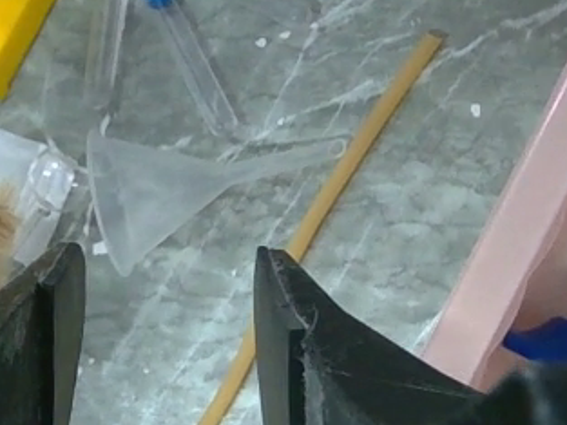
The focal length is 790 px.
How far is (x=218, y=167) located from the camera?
348 millimetres

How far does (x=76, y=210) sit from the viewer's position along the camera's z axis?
14.51 inches

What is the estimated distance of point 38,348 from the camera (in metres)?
0.114

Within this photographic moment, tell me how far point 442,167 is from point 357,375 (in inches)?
9.55

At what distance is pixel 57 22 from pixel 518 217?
266 millimetres

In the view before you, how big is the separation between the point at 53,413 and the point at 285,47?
0.780 ft

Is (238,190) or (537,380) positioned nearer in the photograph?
(537,380)

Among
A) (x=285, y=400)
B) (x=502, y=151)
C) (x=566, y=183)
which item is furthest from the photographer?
(x=502, y=151)

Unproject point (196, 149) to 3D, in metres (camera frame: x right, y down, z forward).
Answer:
(-0.040, -0.029, 0.350)

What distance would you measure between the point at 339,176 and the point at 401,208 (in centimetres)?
2.8

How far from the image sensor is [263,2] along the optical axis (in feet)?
1.105

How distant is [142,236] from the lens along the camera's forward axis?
0.360 meters

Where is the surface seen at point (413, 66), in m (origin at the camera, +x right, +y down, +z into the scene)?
(0.051, -0.059, 0.318)

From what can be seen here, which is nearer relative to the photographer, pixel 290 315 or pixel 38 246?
pixel 290 315

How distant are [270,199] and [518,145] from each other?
0.102 metres

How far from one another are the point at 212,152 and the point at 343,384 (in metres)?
0.270

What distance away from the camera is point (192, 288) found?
0.355 metres

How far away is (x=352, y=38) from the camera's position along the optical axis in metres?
0.328

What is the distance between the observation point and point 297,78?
1.099 feet

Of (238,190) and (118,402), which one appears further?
(118,402)

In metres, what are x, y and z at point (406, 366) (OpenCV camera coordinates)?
(0.014, 0.017, 0.092)

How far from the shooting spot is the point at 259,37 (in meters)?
0.339

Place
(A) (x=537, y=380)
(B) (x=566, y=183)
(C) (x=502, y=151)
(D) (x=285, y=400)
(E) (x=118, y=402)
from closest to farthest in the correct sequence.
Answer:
(A) (x=537, y=380)
(D) (x=285, y=400)
(B) (x=566, y=183)
(C) (x=502, y=151)
(E) (x=118, y=402)
